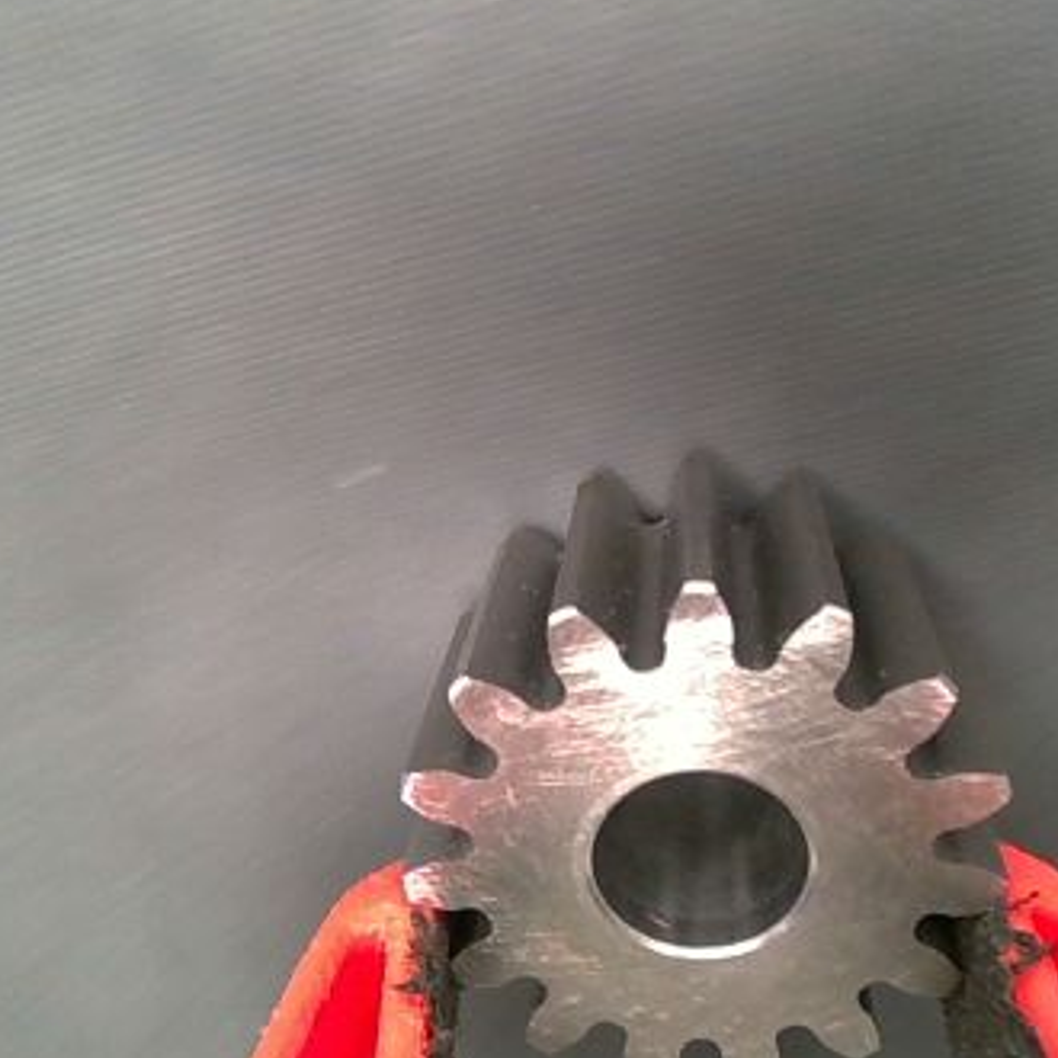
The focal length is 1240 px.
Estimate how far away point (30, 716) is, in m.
0.116
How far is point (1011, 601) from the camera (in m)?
0.102
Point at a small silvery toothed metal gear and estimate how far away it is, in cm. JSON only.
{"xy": [674, 755], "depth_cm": 7.9}
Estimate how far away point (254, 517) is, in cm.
10.5
